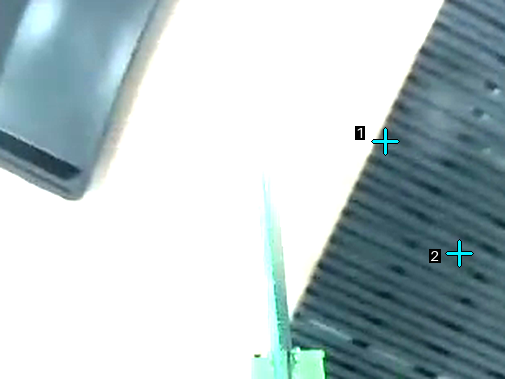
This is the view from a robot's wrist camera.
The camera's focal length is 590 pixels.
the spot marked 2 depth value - 12 inches
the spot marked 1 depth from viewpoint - 12 inches
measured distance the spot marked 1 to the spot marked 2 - 3 inches
